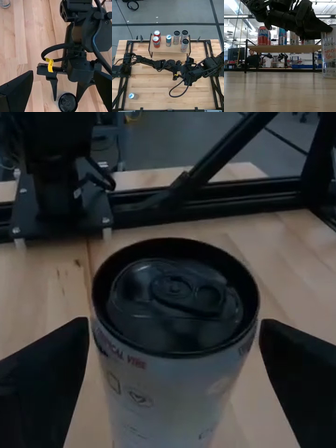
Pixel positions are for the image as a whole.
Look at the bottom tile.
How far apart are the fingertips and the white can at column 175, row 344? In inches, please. approx. 1.0 inches
